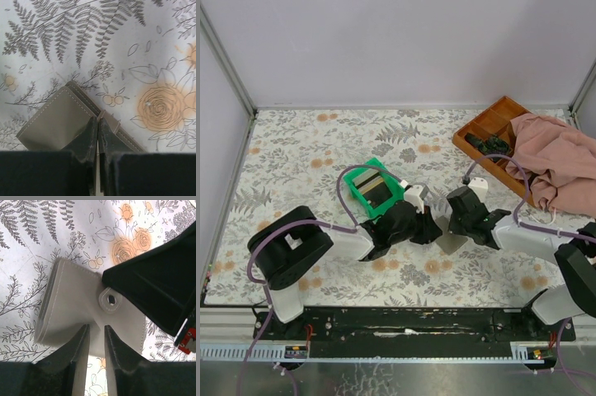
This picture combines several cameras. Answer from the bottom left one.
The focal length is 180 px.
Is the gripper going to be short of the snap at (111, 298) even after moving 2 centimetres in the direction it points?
Yep.
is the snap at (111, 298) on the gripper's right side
Yep.
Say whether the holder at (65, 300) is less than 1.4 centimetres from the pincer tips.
Nope.
